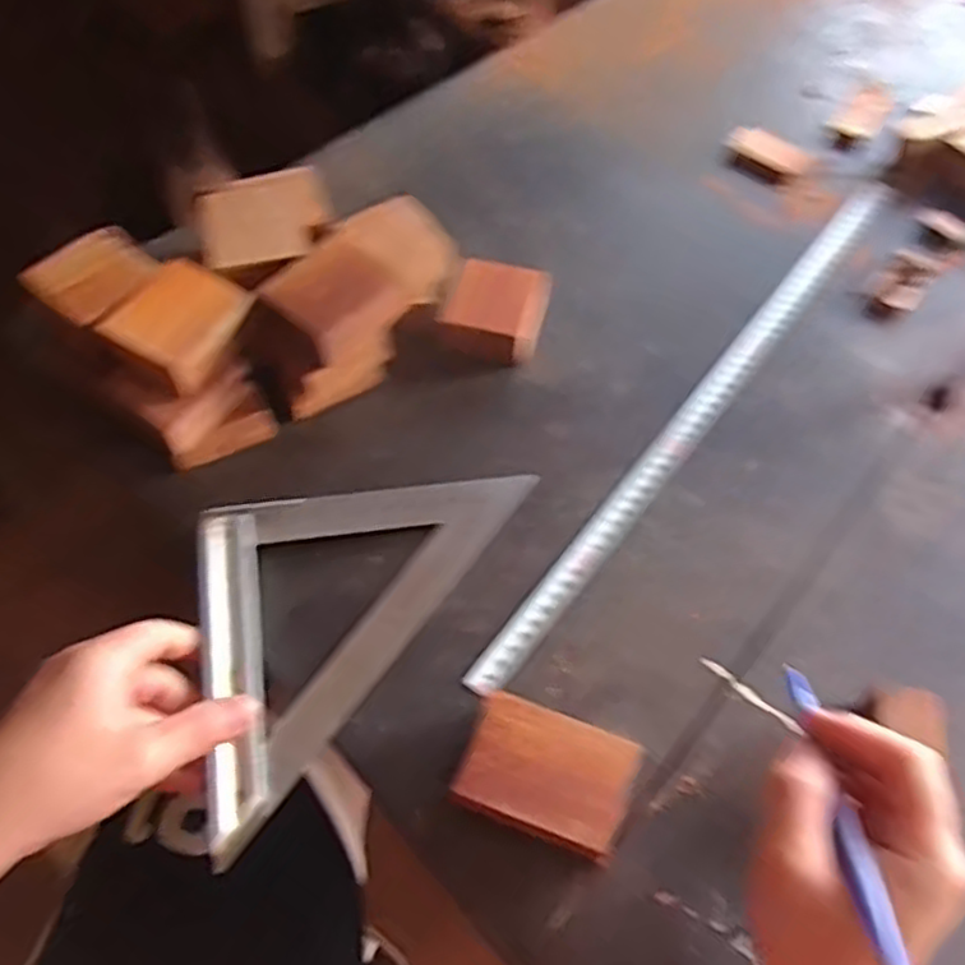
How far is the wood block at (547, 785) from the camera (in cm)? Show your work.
Edge pixels: (467, 745), (628, 806)
True span ≈ 8.5 cm
Span in pixels = sqrt((628 - 467)^2 + (806 - 745)^2) = 172 px
Focal length ≈ 880 px
Depth = focal length * true span / span in pixels = 880 * 8.5 / 172 = 43.5 cm
